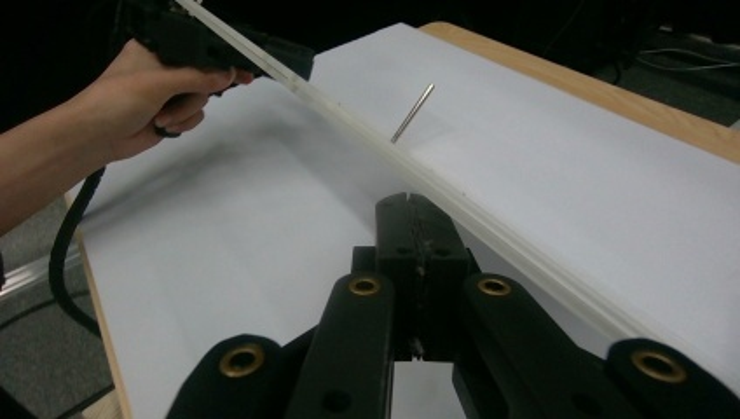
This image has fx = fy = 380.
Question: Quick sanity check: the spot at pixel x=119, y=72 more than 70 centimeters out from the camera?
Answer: no

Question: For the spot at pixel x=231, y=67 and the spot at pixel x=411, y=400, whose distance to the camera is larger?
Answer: the spot at pixel x=231, y=67

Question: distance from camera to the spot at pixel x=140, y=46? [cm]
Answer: 28.3 centimeters

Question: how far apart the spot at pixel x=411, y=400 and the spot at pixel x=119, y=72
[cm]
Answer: 31.3 centimeters

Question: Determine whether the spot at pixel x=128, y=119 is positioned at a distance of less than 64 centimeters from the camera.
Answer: yes

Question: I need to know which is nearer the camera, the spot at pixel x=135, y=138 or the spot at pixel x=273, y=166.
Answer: the spot at pixel x=135, y=138

